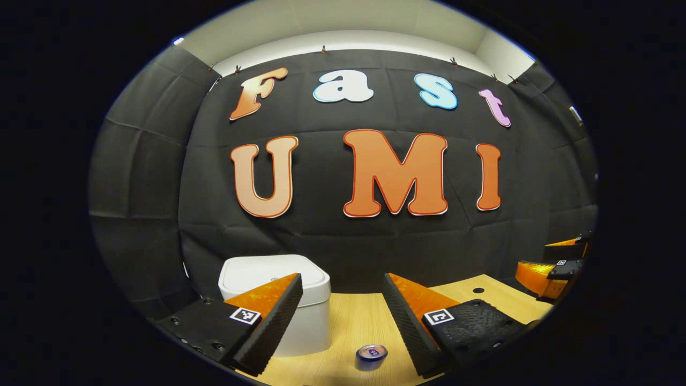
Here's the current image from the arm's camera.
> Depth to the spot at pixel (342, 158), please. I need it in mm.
599 millimeters.
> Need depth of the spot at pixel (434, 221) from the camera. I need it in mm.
579 millimeters.
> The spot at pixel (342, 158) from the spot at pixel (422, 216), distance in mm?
378 millimeters.
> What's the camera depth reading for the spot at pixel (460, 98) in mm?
565 millimeters.
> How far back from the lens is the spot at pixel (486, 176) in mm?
542 millimeters.
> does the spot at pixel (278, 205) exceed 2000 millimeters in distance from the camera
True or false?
False.
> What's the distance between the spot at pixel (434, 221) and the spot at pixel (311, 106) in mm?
725 millimeters.
